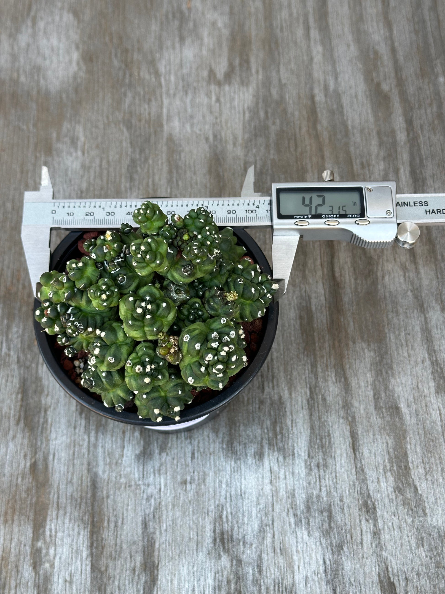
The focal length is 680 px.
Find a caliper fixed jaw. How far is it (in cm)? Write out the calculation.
Pixel: (37, 234)
Opposite edges: (34, 296), (44, 165)
Size in pixels = sqrt((44 - 34)^2 + (296 - 165)^2) = 131 px
Physical size: about 6.7 cm
Distance from the camera = focal length * physical size / size in pixels = 680 * 6.7 / 131 = 34.8 cm
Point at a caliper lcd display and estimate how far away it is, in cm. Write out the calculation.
Pixel: (320, 202)
Opposite edges: (277, 202), (363, 203)
Size in pixels = sqrt((363 - 277)^2 + (203 - 202)^2) = 86 px
Physical size: about 4.4 cm
Distance from the camera = focal length * physical size / size in pixels = 680 * 4.4 / 86 = 34.8 cm
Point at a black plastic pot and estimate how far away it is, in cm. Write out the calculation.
Pixel: (189, 413)
Opposite edges: (40, 347), (266, 356)
Size in pixels = sqrt((266 - 40)^2 + (356 - 347)^2) = 226 px
Physical size: about 10.9 cm
Distance from the camera = focal length * physical size / size in pixels = 680 * 10.9 / 226 = 32.8 cm
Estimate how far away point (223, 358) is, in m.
0.277
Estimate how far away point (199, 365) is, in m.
0.282
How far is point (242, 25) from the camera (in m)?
0.455
